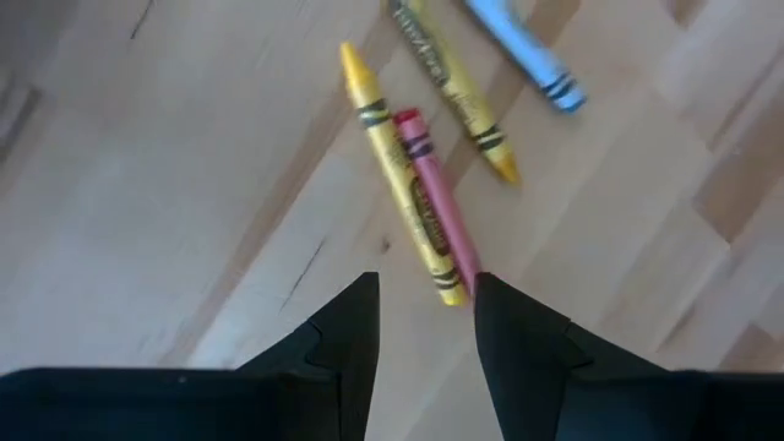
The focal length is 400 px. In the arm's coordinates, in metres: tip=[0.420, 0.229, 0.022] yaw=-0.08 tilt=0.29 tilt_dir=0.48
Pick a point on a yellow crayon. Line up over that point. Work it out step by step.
Yellow crayon: pixel (409, 195)
Going straight down, the gripper lands at: (402, 262)
Error right in the picture: about 0.000 m
Error up in the picture: about 0.025 m
Picture right, in the arm's axes = (cos(yaw), sin(yaw)) = (cos(-0.08), sin(-0.08)) = (0.997, -0.080)
Picture up, in the arm's axes = (-sin(yaw), cos(yaw)) = (0.080, 0.997)
Move = error right * picture right + error up * picture up = 0.000 * (0.997, -0.080) + 0.025 * (0.080, 0.997) = (0.002, 0.025) m
Target = tip + move = (0.420, 0.229) + (0.002, 0.025) = (0.422, 0.254) m
Length of the move = sqrt(0.002^2 + 0.025^2) = 0.025 m
Already lined up (within 0.02 m)? 0.025 >= 0.02, so no
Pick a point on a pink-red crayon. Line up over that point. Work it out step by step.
Pink-red crayon: pixel (412, 128)
Going straight down, the gripper lands at: (402, 262)
Error right in the picture: about 0.000 m
Error up in the picture: about 0.045 m
Picture right, in the arm's axes = (cos(yaw), sin(yaw)) = (cos(-0.08), sin(-0.08)) = (0.997, -0.080)
Picture up, in the arm's axes = (-sin(yaw), cos(yaw)) = (0.080, 0.997)
Move = error right * picture right + error up * picture up = 0.000 * (0.997, -0.080) + 0.045 * (0.080, 0.997) = (0.004, 0.045) m
Target = tip + move = (0.420, 0.229) + (0.004, 0.045) = (0.424, 0.274) m
Length of the move = sqrt(0.004^2 + 0.045^2) = 0.045 m
Already lined up (within 0.02 m)? 0.045 >= 0.02, so no
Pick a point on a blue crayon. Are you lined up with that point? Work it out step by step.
Blue crayon: pixel (534, 56)
Going straight down, the gripper lands at: (402, 262)
Error right in the picture: about 0.042 m
Error up in the picture: about 0.069 m
Picture right, in the arm's axes = (cos(yaw), sin(yaw)) = (cos(-0.08), sin(-0.08)) = (0.997, -0.080)
Picture up, in the arm's axes = (-sin(yaw), cos(yaw)) = (0.080, 0.997)
Move = error right * picture right + error up * picture up = 0.042 * (0.997, -0.080) + 0.069 * (0.080, 0.997) = (0.047, 0.065) m
Target = tip + move = (0.420, 0.229) + (0.047, 0.065) = (0.467, 0.294) m
Length of the move = sqrt(0.047^2 + 0.065^2) = 0.080 m
Lined up (within 0.02 m)? 0.080 >= 0.02, so no
